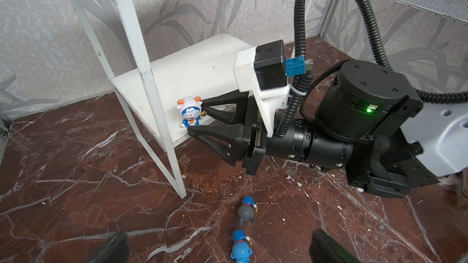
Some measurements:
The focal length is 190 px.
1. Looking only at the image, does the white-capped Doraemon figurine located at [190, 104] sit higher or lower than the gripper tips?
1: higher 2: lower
1: higher
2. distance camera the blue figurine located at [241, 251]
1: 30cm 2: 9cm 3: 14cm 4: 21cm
1: 30cm
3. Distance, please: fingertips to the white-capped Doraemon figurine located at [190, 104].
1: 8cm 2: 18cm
2: 18cm
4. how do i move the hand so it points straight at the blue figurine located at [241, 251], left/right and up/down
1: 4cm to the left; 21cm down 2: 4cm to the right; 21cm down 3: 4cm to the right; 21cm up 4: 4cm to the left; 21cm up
2: 4cm to the right; 21cm down
